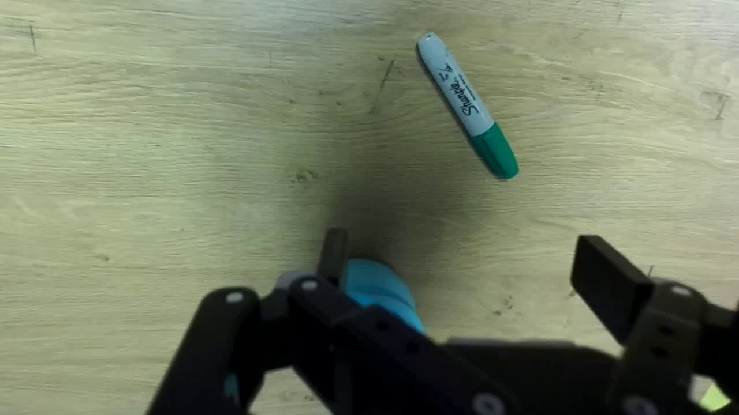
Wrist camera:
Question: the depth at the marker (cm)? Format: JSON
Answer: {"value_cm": 32.5}

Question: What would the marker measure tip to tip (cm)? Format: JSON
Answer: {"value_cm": 13.1}

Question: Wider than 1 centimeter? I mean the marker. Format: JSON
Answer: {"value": true}

